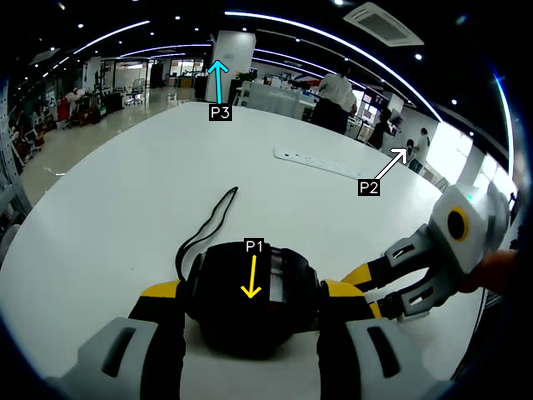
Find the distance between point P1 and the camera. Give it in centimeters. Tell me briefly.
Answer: About 7.5 cm from the camera.
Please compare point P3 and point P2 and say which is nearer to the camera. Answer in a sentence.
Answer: Point P2 is the nearer one.
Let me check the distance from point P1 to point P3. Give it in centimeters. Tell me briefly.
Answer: Straight line: 577.3 cm.
